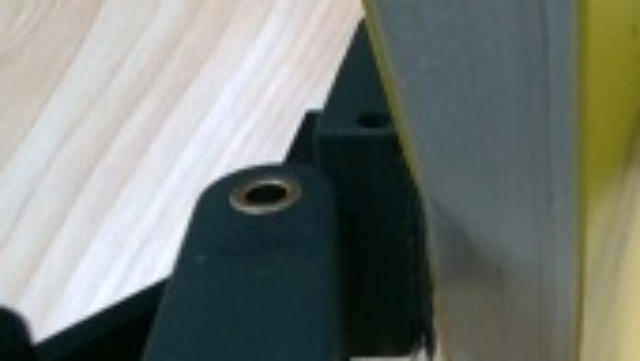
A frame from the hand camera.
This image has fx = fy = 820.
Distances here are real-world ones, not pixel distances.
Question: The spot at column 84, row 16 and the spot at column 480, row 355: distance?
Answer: 18.9 cm

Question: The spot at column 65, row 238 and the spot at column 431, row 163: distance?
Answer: 14.9 cm

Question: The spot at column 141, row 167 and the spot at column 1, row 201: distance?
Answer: 3.2 cm

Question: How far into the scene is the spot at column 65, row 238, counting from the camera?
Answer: 20.7 cm

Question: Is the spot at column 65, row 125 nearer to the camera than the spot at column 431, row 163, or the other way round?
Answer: The spot at column 431, row 163

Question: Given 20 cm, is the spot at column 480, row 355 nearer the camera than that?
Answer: Yes

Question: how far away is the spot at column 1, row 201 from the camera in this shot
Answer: 21.6 cm

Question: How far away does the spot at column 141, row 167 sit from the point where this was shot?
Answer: 21.5 cm

